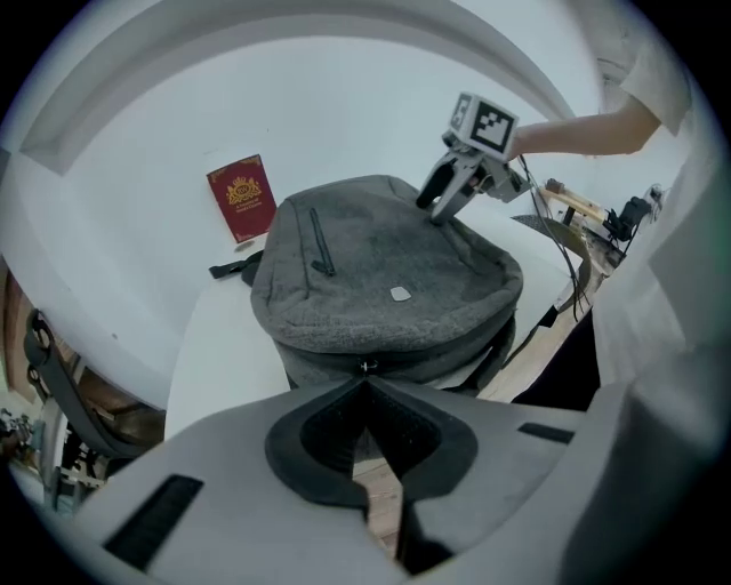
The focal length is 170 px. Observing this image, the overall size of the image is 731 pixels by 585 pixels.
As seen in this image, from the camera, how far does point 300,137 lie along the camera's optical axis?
38.6 centimetres

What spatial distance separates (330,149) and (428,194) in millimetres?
382

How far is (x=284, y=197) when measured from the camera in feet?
1.55

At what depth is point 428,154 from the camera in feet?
1.84

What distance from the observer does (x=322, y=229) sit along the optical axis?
25.0 centimetres

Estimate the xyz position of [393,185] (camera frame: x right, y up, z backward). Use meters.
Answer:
(0.062, 0.235, -0.343)

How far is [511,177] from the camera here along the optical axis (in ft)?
0.57

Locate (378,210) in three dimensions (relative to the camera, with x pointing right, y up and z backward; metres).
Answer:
(0.022, 0.136, -0.272)

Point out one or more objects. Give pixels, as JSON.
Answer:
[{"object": "backpack", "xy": [376, 257]}]

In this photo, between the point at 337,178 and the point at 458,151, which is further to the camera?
the point at 337,178

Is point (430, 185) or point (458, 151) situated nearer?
point (458, 151)

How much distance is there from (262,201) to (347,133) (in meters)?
0.34

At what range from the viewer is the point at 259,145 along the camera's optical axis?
13.90 inches

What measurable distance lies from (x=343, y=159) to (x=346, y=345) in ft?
1.93

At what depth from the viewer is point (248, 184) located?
0.38 meters

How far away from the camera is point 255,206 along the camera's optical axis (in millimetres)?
417

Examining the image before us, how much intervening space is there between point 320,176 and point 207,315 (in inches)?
19.50

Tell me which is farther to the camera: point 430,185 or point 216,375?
point 430,185
